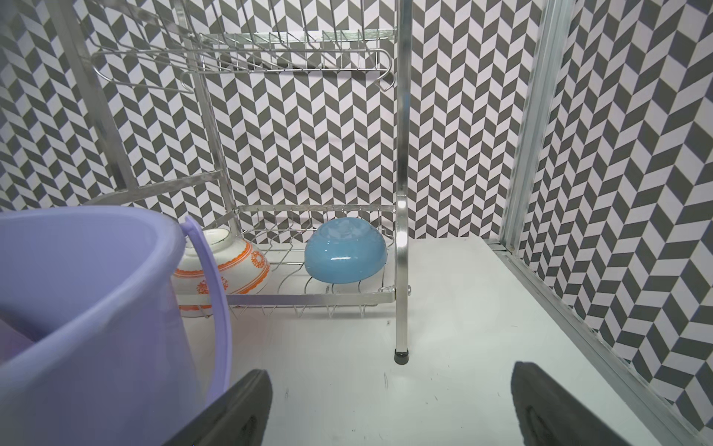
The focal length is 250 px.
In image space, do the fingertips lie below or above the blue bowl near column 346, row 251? Below
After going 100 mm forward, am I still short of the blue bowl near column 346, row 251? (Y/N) Y
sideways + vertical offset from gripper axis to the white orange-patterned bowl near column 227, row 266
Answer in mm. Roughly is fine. Left: 161 mm, down: 60 mm
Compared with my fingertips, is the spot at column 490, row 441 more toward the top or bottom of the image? Bottom
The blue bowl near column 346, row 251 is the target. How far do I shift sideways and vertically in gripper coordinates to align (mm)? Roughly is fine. Left: 38 mm, down: 64 mm
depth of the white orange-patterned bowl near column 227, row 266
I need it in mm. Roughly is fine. Approximately 265 mm
